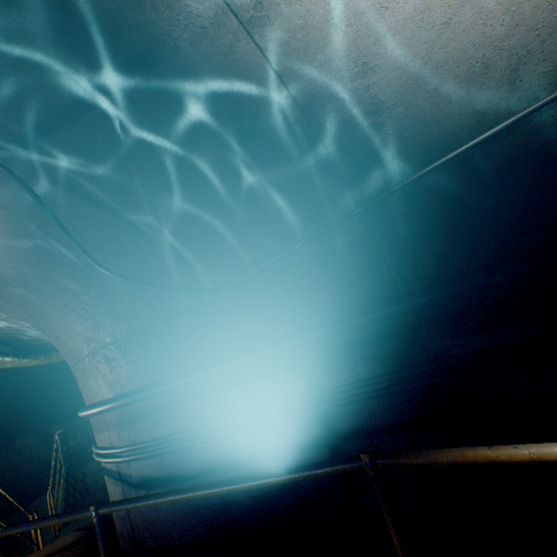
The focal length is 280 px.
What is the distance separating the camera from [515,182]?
173cm

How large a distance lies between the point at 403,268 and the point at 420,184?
0.61 metres

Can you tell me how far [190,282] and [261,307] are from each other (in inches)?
29.2

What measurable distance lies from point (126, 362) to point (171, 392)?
63cm

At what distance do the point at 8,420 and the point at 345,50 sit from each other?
14619 mm

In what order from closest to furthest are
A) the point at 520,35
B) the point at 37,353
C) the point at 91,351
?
the point at 520,35
the point at 91,351
the point at 37,353

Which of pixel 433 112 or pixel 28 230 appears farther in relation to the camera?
pixel 28 230

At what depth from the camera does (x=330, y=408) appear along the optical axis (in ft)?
7.58

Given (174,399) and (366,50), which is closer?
(366,50)

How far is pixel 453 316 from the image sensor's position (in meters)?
2.00

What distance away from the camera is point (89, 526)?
4.19 metres

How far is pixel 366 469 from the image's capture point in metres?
0.97

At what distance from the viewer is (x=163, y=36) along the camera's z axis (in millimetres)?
1690

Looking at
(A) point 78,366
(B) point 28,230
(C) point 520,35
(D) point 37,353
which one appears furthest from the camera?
(D) point 37,353

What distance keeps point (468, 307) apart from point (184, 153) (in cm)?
239

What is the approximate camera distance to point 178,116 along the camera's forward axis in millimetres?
2006

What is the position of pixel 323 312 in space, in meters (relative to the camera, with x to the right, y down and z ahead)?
(0.38, 0.29, 2.38)

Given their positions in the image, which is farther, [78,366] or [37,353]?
[37,353]

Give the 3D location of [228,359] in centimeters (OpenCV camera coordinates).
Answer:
(-46, 75, 256)

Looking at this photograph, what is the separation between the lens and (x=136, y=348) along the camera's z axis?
9.52 ft

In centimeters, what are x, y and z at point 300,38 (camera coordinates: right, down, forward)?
(14, -147, 171)

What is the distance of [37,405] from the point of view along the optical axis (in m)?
10.9

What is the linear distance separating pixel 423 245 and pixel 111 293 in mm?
2876
